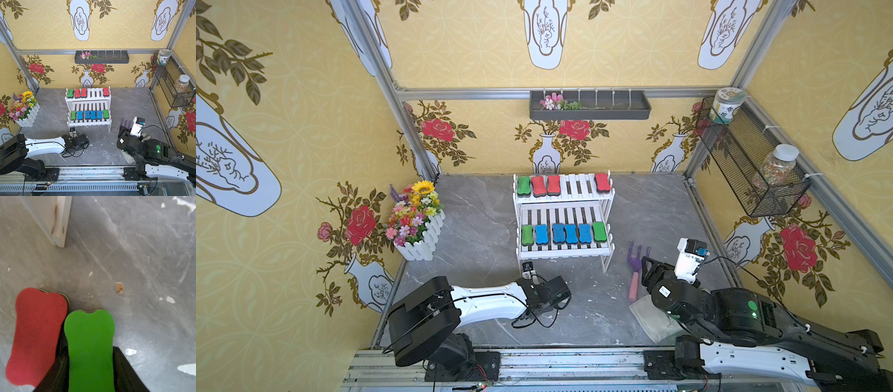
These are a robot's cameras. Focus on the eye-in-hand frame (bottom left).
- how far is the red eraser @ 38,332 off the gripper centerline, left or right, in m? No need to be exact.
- 0.04 m to the left
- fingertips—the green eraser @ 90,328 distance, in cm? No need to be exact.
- 3 cm
